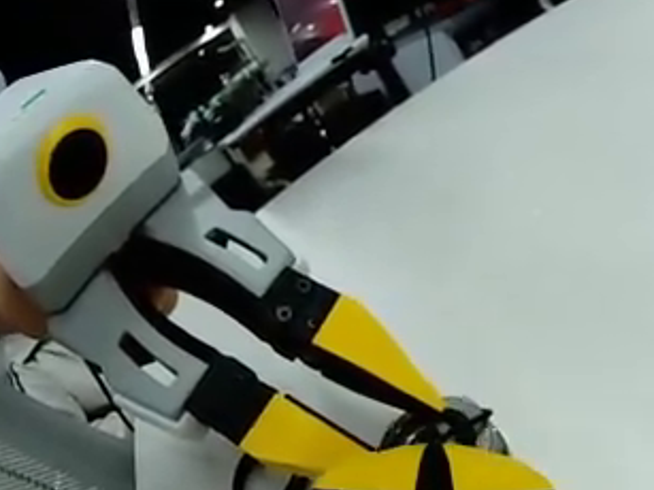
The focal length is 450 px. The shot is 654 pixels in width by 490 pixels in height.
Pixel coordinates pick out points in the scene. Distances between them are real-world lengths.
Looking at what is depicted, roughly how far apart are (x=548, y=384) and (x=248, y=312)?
4.30 inches

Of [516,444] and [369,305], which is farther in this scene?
[369,305]

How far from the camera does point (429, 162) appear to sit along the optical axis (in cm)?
38.5

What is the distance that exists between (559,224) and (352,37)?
1.646 ft

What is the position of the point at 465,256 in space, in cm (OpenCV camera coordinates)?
(7.5, 0.7, 23.6)

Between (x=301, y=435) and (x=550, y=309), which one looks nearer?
(x=301, y=435)

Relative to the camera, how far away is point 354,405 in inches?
7.70

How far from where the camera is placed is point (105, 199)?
12.8 centimetres

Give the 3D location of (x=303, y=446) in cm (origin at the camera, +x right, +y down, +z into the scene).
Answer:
(-0.9, 5.8, 12.2)

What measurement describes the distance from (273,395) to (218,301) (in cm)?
5.2

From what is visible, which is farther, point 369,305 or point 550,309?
point 369,305

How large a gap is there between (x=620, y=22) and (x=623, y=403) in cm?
53.6

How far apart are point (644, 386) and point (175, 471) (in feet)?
0.800

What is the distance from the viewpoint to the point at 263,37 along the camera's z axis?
4597 mm

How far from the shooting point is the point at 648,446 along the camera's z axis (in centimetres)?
9.7

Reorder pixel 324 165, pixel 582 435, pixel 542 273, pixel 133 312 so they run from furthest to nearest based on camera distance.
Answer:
pixel 324 165
pixel 542 273
pixel 133 312
pixel 582 435

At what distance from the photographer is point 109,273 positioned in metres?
0.149

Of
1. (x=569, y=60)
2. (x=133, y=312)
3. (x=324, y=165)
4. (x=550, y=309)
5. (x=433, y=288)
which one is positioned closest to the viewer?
(x=133, y=312)

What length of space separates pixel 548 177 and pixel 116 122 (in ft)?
0.772

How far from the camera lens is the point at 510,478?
0.257 ft

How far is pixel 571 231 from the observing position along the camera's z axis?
0.196 meters

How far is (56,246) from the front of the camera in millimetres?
118

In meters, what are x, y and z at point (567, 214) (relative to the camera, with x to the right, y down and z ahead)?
(0.123, -0.015, 0.209)
